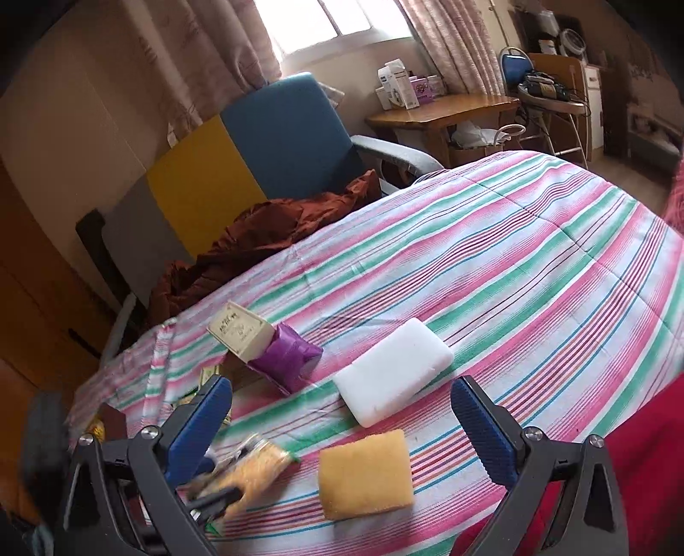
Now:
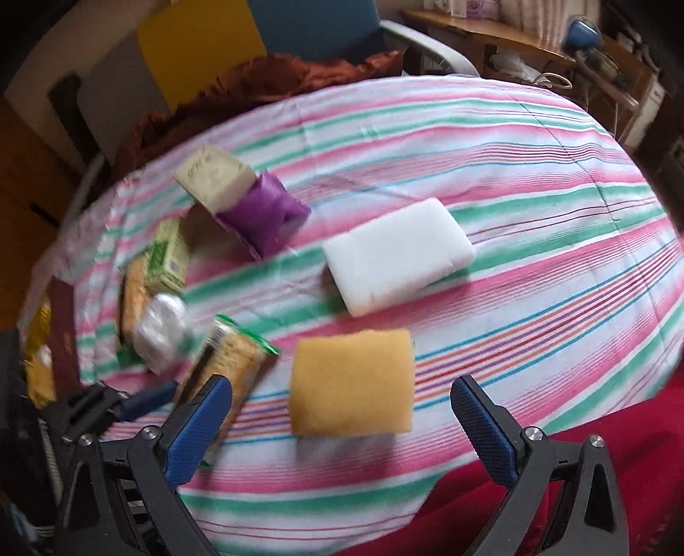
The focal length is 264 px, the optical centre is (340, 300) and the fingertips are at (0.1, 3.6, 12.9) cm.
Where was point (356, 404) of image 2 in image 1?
[369, 488]
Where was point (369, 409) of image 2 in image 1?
[379, 490]
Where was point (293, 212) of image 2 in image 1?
[309, 354]
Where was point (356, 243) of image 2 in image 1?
[358, 371]
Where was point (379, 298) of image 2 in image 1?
[381, 409]
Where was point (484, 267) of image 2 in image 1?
[467, 359]
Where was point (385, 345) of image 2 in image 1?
[385, 443]
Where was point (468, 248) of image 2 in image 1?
[446, 351]
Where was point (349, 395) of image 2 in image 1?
[362, 482]
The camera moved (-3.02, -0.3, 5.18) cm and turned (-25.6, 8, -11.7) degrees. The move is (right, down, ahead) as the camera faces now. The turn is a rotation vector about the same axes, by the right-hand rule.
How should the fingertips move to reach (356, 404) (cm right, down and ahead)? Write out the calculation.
In image 1: (369, 488)
Lens distortion: too large to triangulate
Depth ≈ 12.5 cm
Right of the camera ≈ 0.8 cm
Down from the camera ≈ 5.2 cm
From the fingertips = (right, down, depth) - fingertips = (0.8, 5.2, 12.5) - (0.1, 3.6, 12.9) = (0.7, 1.6, -0.4) cm
Would the fingertips close on that exact spot? maybe
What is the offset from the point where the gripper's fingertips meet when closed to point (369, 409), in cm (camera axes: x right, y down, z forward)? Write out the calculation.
In image 1: (379, 490)
Lens distortion: too large to triangulate
Depth ≈ 12.3 cm
Right of the camera ≈ 1.4 cm
Down from the camera ≈ 5.4 cm
From the fingertips = (right, down, depth) - fingertips = (1.4, 5.4, 12.3) - (0.1, 3.6, 12.9) = (1.3, 1.8, -0.6) cm
Would the fingertips close on that exact spot? maybe
